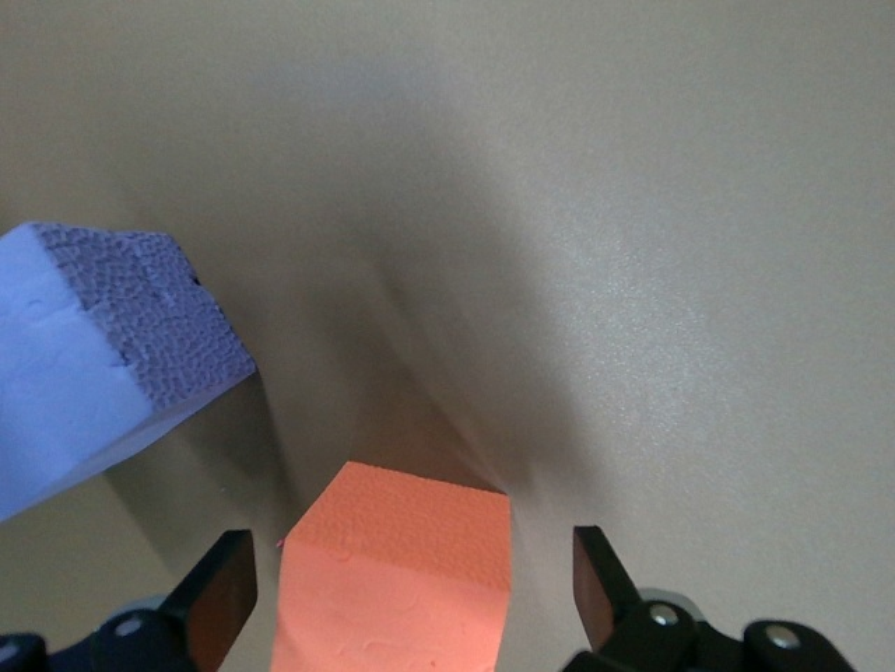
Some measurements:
**Question:** How far should you strafe to line up with the orange block at (395, 580), in metres?
**Answer:** left 0.003 meters

